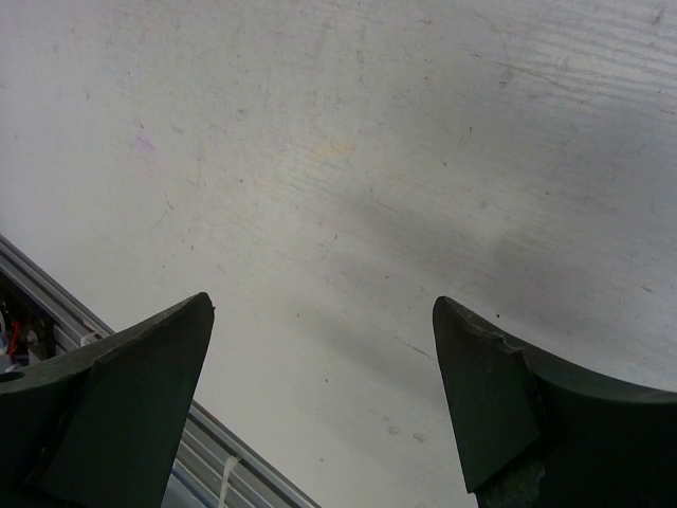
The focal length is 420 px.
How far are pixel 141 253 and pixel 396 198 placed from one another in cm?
22.6

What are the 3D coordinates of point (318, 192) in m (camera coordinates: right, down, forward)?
(-0.011, -0.036, 0.219)

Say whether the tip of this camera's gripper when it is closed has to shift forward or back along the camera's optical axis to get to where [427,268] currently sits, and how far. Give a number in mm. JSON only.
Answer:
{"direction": "forward", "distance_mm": 47}

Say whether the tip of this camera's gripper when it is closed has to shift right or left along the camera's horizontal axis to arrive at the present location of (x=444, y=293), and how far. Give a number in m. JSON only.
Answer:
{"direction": "right", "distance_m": 0.056}

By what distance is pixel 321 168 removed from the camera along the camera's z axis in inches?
8.42

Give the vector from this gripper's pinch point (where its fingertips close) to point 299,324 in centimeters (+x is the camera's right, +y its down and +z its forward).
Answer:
(-1.7, 2.2, 10.2)

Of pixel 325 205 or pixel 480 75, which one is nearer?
pixel 480 75

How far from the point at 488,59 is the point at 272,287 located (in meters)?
0.168

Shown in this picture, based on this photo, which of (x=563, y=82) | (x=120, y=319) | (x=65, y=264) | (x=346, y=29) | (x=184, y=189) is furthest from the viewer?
(x=65, y=264)

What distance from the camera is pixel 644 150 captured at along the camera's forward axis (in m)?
0.140

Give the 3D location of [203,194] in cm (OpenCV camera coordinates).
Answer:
(-8.7, -4.3, 26.7)

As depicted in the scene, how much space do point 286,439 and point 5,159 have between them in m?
0.398

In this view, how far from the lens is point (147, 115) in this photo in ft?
0.909

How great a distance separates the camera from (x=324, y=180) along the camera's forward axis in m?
0.214

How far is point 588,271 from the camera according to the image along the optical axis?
0.523 feet

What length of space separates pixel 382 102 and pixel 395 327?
0.362 feet

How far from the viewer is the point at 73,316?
43.2cm

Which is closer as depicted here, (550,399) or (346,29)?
(550,399)

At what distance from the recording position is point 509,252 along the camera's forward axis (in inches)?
6.85

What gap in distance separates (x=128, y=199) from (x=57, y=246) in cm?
14.8

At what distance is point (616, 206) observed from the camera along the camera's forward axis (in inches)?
5.87

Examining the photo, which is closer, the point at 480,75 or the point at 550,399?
the point at 550,399

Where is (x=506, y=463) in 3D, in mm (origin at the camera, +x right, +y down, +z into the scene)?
(35, 42, 86)

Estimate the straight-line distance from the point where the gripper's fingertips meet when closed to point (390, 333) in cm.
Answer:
7.9

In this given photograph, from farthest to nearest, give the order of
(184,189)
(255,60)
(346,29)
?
1. (184,189)
2. (255,60)
3. (346,29)

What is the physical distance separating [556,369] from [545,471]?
20mm

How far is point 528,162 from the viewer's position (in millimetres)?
161
